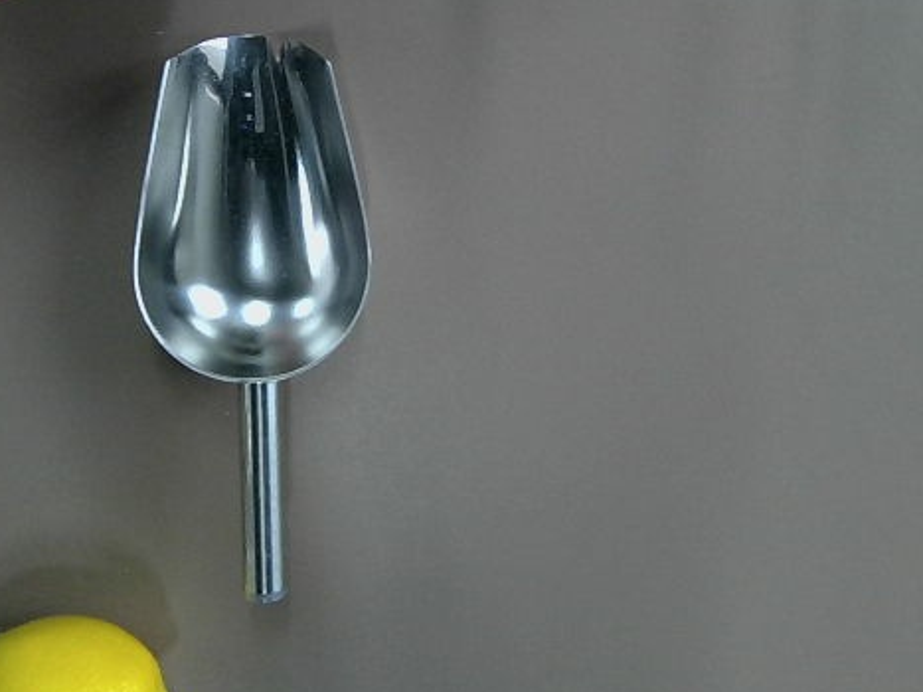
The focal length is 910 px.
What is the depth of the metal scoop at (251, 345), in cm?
38.6
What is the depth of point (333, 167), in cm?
39.2
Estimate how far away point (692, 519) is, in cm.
45.5
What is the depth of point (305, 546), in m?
0.443
